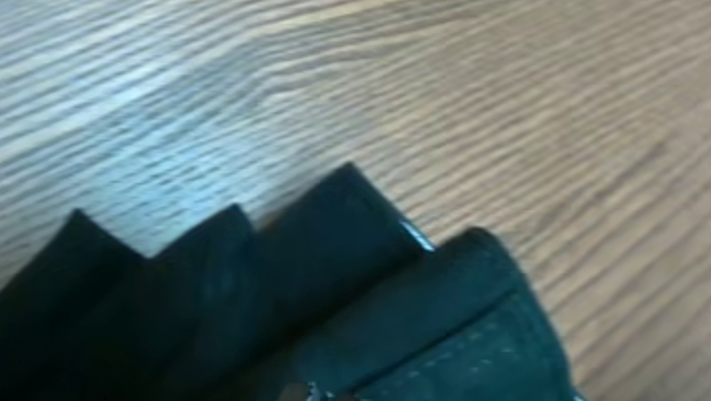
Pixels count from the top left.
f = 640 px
- Looking from the camera, how much further away is the surface at (401, 2) than the surface at (22, 221)?
- Close to 5.5 centimetres.
- What distance is the surface at (688, 232) from the camera at?
- It's about 27.9 centimetres away.
- Between the surface at (30, 111) and the surface at (497, 44), what's closest to the camera?
- The surface at (30, 111) is closest.
- 39 centimetres — is the surface at (503, 91) closer than that to the camera? Write 1 for yes and 0 for no.
- 1
- What's the range from the camera to the surface at (57, 366)?
- Estimated at 18.3 centimetres.
